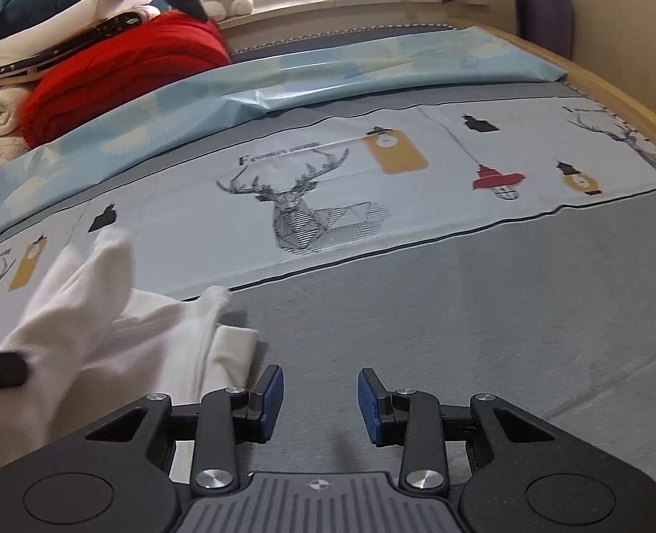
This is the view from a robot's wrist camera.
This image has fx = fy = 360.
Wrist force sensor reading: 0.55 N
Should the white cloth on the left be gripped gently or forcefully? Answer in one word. Gently
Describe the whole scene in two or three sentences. A black gripper with two open jaws is in front of a grey surface that looks like a bed, with a bunched white cloth on the left. Across the surface runs a white strip printed with a deer, lamps and tag shapes, and beyond it lies a shiny light blue strip. Folded and rolled fabrics, including a bright red one, are piled at the top left.
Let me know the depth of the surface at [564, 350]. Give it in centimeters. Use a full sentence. Seen from the camera, the surface at [564, 350] lies at a depth of 23.7 cm.
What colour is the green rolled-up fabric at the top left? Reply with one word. Red
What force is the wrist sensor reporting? The wrist sensor is reporting 0.55 N.
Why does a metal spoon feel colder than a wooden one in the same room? Metal conducts heat away from your hand faster than wood does.
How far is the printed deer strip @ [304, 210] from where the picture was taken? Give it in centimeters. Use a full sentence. From the lens, the printed deer strip @ [304, 210] is about 40.4 cm away.
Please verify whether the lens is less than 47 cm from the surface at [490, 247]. Yes.
